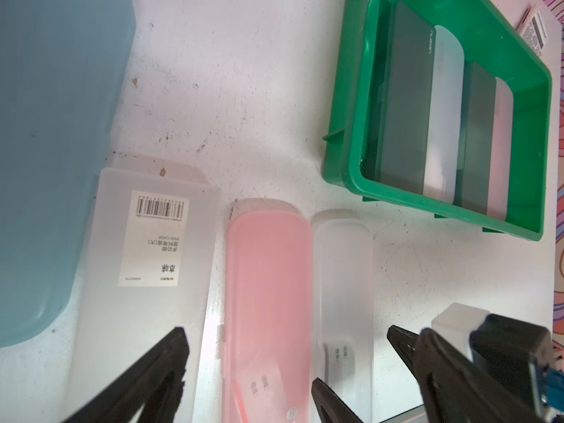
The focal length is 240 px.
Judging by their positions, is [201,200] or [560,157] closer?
[201,200]

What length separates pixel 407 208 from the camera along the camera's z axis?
0.951ft

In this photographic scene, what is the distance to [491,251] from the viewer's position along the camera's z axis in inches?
14.76

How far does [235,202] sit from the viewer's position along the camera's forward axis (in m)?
0.20

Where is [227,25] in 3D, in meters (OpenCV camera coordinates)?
(-0.044, -0.145, 0.199)

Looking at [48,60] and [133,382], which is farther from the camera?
[48,60]

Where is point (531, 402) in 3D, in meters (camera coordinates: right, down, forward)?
(0.120, 0.086, 0.106)

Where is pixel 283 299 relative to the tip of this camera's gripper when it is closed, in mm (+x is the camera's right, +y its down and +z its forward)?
(-6, 23, 114)

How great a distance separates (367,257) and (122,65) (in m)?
0.27

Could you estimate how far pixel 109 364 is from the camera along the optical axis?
16.2cm

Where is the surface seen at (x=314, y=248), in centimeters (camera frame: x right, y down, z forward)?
(3.3, 3.4, 23.5)

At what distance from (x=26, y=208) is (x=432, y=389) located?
211mm

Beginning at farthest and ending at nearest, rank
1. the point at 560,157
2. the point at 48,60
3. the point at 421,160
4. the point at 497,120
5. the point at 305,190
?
the point at 560,157
the point at 497,120
the point at 421,160
the point at 305,190
the point at 48,60

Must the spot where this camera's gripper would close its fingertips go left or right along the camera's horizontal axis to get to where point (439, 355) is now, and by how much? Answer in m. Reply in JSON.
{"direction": "right", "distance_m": 0.043}

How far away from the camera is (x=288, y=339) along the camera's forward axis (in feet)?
0.70

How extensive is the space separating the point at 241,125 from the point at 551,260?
2.336 ft

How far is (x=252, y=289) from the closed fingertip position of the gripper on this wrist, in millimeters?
108

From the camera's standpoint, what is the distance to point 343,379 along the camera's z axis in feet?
0.78

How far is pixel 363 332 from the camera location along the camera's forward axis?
0.855 feet

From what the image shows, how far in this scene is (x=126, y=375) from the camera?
75mm

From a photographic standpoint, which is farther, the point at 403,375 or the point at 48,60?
the point at 403,375

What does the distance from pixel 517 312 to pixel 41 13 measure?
2.305ft

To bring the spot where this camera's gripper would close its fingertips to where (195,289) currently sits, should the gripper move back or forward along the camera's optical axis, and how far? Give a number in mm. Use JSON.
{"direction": "forward", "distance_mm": 75}

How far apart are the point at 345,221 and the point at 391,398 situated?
21.4 cm

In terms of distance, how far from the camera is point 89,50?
152 mm

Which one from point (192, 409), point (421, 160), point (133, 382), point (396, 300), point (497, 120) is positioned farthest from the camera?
point (497, 120)

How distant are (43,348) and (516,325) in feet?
0.91
